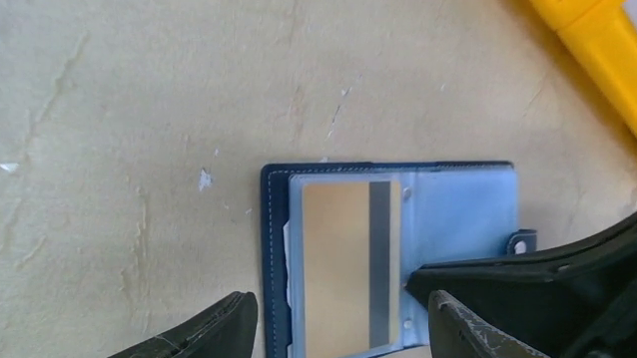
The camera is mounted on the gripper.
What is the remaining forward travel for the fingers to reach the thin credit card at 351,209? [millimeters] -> approximately 63 mm
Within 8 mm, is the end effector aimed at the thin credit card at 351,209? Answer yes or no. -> no
